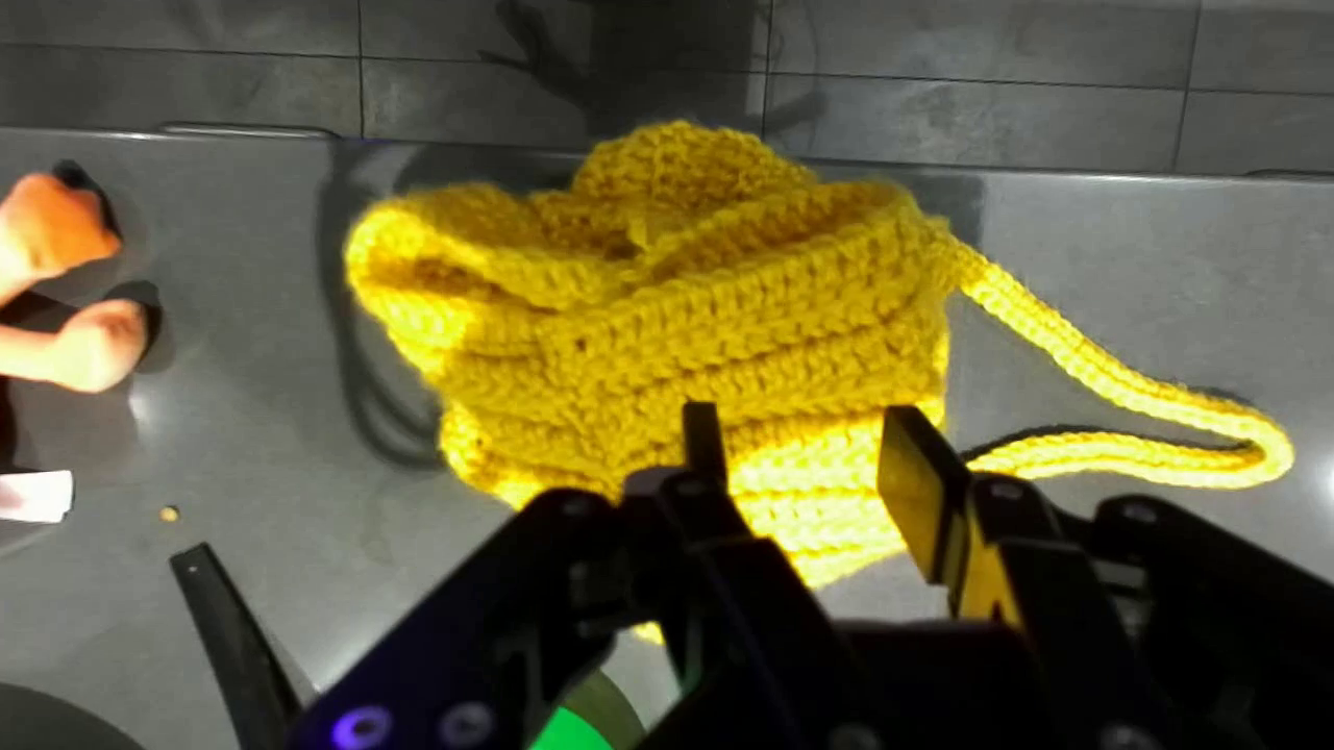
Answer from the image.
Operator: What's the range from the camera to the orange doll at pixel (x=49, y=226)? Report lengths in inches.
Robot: 9.8
